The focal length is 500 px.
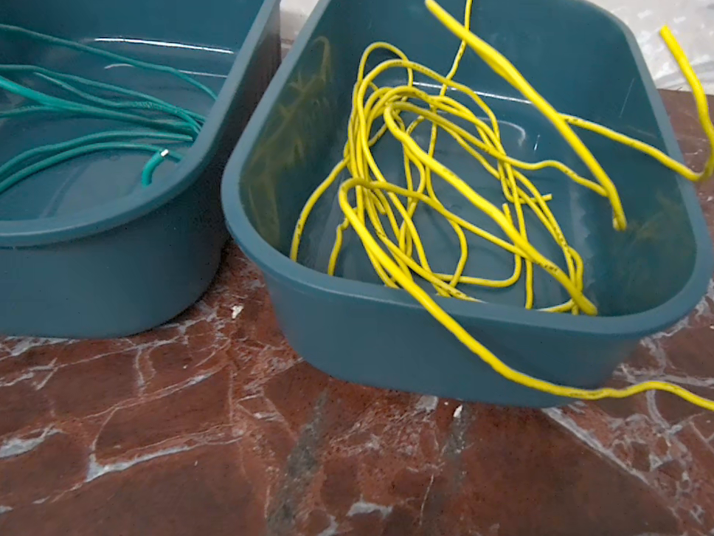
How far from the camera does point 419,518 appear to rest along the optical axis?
161 millimetres

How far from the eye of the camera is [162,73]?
345 mm

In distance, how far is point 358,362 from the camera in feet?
0.572

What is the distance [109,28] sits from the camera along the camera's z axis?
1.164 feet

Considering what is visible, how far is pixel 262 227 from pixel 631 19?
36.1 cm

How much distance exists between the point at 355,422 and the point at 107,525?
8.4 cm

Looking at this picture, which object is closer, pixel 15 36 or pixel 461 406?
pixel 461 406

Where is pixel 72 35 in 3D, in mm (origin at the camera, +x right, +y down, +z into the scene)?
(-169, -130, 351)

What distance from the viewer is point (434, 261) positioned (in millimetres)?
235

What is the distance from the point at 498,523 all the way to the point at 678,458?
78 mm

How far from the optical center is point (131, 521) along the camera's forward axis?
6.51 inches

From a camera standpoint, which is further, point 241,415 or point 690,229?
point 241,415

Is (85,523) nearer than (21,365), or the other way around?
(85,523)

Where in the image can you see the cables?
[444,185]

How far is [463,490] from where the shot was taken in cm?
16.7

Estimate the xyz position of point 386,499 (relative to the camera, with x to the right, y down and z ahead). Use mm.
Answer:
(11, 75, 166)

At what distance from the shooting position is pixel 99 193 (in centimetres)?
27.0

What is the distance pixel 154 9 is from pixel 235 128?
18.2 centimetres
